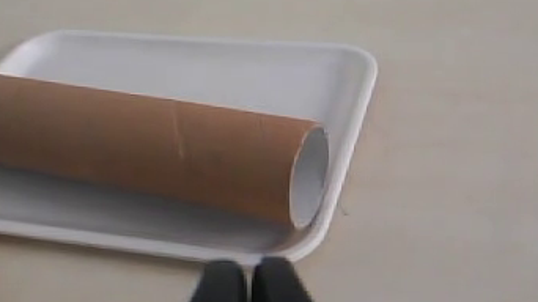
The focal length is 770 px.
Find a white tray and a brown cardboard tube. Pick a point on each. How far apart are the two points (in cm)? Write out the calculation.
White tray: at (313, 81), depth ≈ 49.6 cm
Brown cardboard tube: at (230, 159), depth ≈ 36.1 cm
Gap across the image ≈ 6.4 cm
Depth gap = 49.6 - 36.1 = 13.5 cm
Distance = √(gap across the image² + depth gap²) = √(6.4² + 13.5²) = 14.9 cm
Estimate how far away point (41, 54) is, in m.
0.57
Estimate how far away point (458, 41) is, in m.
0.52
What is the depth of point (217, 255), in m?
0.37
